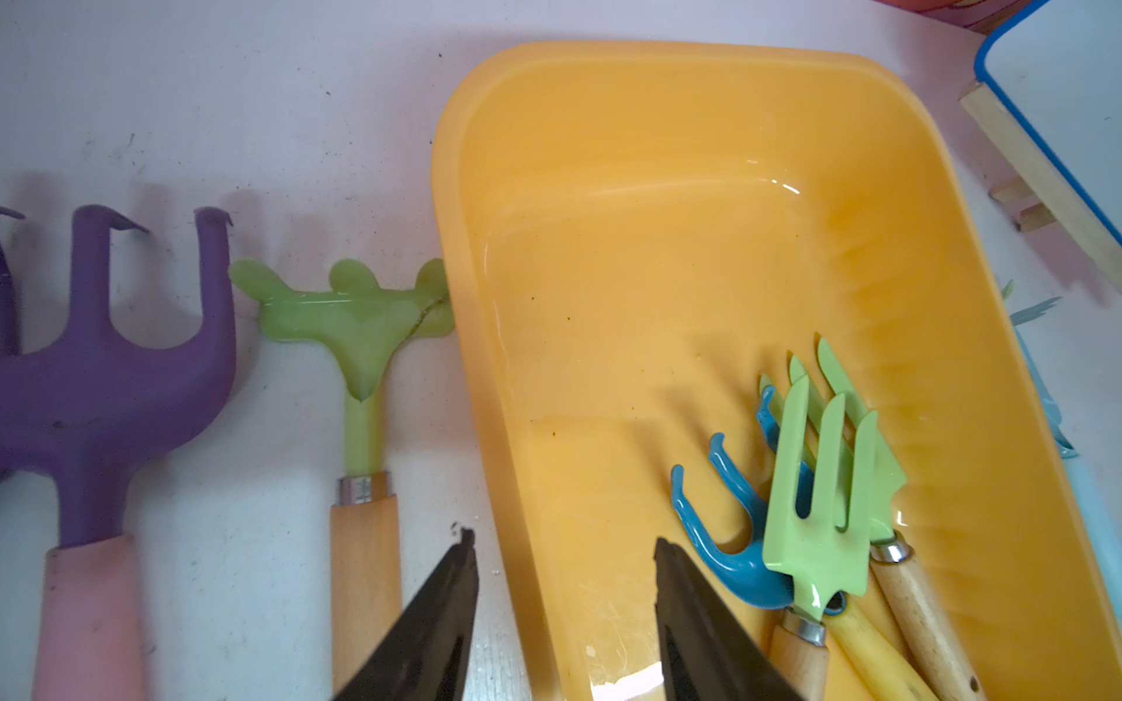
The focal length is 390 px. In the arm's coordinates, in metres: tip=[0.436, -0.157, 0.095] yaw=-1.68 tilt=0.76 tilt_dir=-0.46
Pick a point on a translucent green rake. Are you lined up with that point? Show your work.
Translucent green rake: pixel (358, 328)
Where the gripper would land, going straight down: (544, 549)
Gap right in the image ≈ -0.063 m
Gap up in the image ≈ 0.069 m
Image right, in the arm's axes = (cos(yaw), sin(yaw)) = (cos(-1.68), sin(-1.68)) = (-0.109, -0.994)
Image up, in the arm's axes = (-sin(yaw), cos(yaw)) = (0.994, -0.109)
Move = gap right · image right + gap up · image up = -0.063 · (-0.109, -0.994) + 0.069 · (0.994, -0.109) = (0.075, 0.055) m
Goal = tip + move = (0.436, -0.157) + (0.075, 0.055) = (0.511, -0.102) m
Distance to move = √(0.075² + 0.055²) = 0.093 m
Lined up (within 0.02 m)? 0.093 ≥ 0.02, so no
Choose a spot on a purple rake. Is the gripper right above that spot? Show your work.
Purple rake: pixel (108, 375)
Where the gripper would land, going straight down: (544, 549)
Gap right in the image ≈ -0.129 m
Gap up in the image ≈ 0.046 m
Image right, in the arm's axes = (cos(yaw), sin(yaw)) = (cos(-1.68), sin(-1.68)) = (-0.109, -0.994)
Image up, in the arm's axes = (-sin(yaw), cos(yaw)) = (0.994, -0.109)
Move = gap right · image right + gap up · image up = -0.129 · (-0.109, -0.994) + 0.046 · (0.994, -0.109) = (0.060, 0.123) m
Goal = tip + move = (0.436, -0.157) + (0.060, 0.123) = (0.496, -0.034) m
Distance to move = √(0.060² + 0.123²) = 0.137 m
Lined up (within 0.02 m)? 0.137 ≥ 0.02, so no
